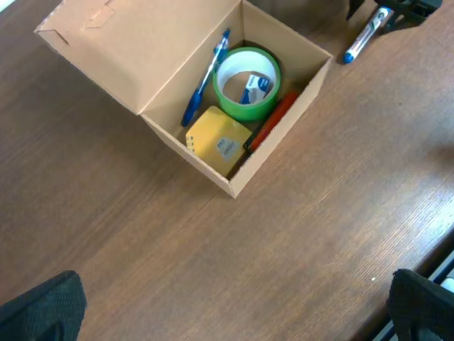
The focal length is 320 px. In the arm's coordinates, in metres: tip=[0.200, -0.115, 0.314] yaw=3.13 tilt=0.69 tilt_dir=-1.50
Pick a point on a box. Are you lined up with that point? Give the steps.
Box: pixel (137, 43)
Spot straight below the gripper: (256, 258)
Gap right in the image: about -0.139 m
Gap up in the image: about 0.249 m
Image right, in the arm's axes = (cos(yaw), sin(yaw)) = (cos(3.13), sin(3.13)) = (-1.000, 0.012)
Image up, in the arm's axes = (-sin(yaw), cos(yaw)) = (-0.012, -1.000)
Move = gap right * image right + gap up * image up = -0.139 * (-1.000, 0.012) + 0.249 * (-0.012, -1.000) = (0.136, -0.251) m
New position = tip + move = (0.200, -0.115) + (0.136, -0.251) = (0.336, -0.366) m
Distance to move = sqrt(0.136^2 + (-0.251)^2) = 0.285 m
Lined up (within 0.02 m)? 0.285 >= 0.02, so no
